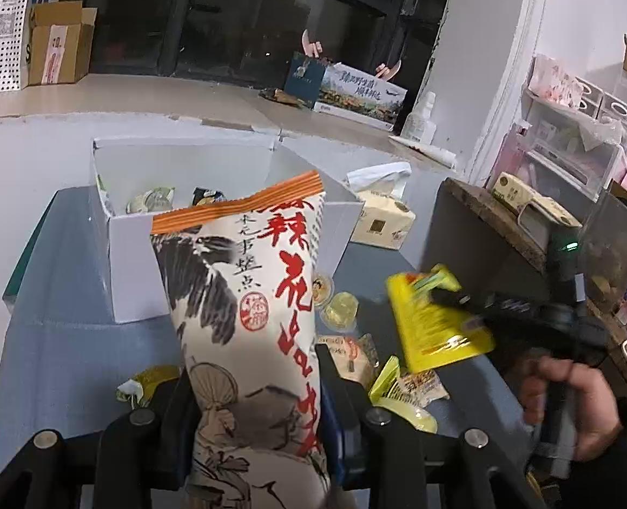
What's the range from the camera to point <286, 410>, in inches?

approximately 3.0 in

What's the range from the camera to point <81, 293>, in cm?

approximately 28.0 cm

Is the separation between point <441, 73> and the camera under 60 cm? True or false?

false

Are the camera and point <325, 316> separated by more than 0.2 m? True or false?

true

